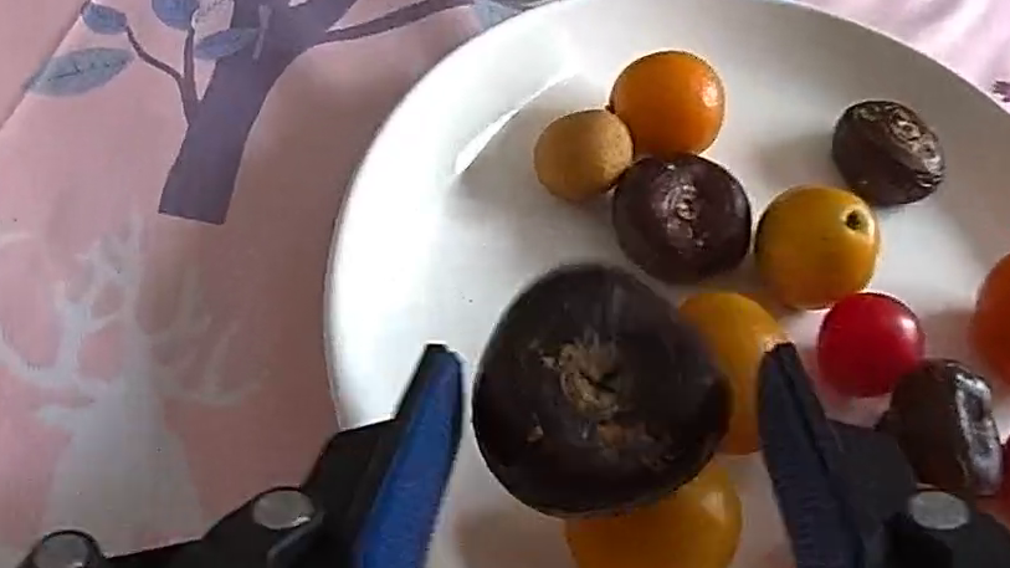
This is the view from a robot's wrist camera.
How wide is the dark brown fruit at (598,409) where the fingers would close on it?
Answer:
Best guess: 0.038 metres.
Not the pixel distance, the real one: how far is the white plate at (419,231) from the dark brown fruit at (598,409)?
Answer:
Best guess: 0.107 metres.
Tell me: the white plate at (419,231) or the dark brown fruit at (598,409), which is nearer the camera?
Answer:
Looks like the dark brown fruit.
